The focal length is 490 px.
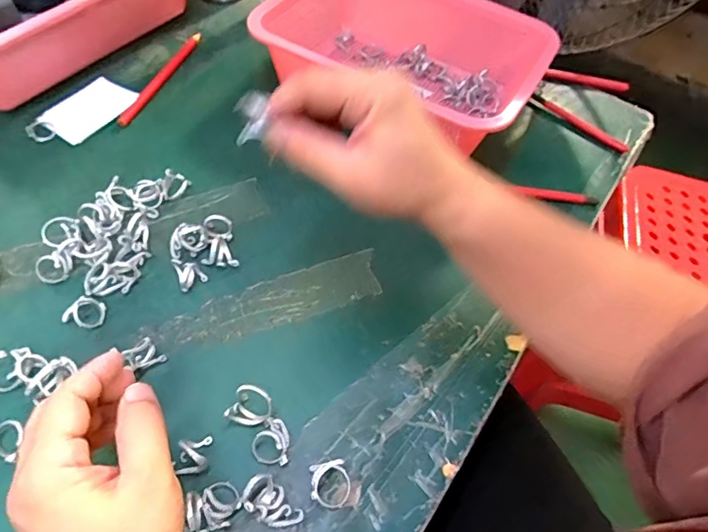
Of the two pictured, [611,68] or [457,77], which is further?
[611,68]

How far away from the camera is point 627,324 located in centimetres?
28.9

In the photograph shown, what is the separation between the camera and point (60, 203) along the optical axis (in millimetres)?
415

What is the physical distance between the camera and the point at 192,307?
37.0 centimetres

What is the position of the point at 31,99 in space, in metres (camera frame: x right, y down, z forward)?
(-0.316, -0.163, 0.482)

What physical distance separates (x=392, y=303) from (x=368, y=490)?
138 millimetres

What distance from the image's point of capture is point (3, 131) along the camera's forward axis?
45.6 cm

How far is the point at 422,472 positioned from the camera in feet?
1.037

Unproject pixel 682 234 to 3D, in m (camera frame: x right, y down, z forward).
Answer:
(0.543, -0.052, 0.811)

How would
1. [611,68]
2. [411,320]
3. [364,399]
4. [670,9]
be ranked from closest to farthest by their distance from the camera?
1. [364,399]
2. [411,320]
3. [670,9]
4. [611,68]

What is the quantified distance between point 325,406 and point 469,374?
10.6 cm

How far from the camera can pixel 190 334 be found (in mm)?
356

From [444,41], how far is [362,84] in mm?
359

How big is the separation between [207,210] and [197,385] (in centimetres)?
15.5

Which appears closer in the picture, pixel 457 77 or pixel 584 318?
pixel 584 318

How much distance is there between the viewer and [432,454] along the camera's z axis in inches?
12.71

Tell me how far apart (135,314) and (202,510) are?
0.151 metres

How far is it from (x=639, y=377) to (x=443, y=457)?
12.8cm

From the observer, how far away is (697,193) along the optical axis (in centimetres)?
86.2

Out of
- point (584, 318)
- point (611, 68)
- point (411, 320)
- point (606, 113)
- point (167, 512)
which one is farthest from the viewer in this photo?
point (611, 68)

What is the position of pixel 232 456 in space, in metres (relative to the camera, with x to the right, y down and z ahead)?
(-0.077, 0.120, 0.311)

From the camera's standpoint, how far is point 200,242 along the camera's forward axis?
392 mm
